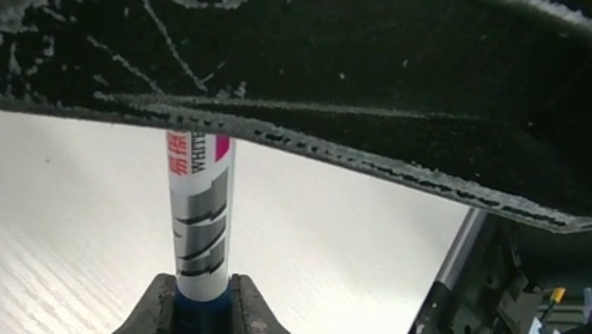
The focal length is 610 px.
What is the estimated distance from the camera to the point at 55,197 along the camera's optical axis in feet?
0.76

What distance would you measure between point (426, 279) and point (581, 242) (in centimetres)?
9.5

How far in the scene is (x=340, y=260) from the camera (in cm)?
32.8

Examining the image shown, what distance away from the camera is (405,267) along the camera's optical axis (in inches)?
14.24

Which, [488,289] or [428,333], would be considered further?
[488,289]

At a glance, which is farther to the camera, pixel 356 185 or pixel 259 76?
pixel 356 185

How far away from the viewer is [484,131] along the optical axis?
0.278 ft

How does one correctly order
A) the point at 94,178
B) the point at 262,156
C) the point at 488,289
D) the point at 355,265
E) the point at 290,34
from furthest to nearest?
1. the point at 488,289
2. the point at 355,265
3. the point at 262,156
4. the point at 94,178
5. the point at 290,34

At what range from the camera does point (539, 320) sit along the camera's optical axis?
0.44 m

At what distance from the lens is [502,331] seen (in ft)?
1.31

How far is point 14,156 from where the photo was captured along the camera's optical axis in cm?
22.4

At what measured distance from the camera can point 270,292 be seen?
294 mm

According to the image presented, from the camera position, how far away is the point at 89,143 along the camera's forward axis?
0.803ft

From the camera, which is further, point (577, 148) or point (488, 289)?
point (488, 289)

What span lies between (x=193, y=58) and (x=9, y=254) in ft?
0.60

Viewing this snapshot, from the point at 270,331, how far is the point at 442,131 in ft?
0.14

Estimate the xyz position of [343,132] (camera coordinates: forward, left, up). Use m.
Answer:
(0.076, -0.006, 0.004)

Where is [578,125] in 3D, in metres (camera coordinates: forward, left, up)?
(0.085, -0.036, 0.005)

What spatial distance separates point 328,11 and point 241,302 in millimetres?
65

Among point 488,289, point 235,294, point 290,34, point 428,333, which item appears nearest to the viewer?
point 290,34

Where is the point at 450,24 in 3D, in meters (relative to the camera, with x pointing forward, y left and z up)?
(0.073, -0.017, 0.016)

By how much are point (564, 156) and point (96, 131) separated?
201mm
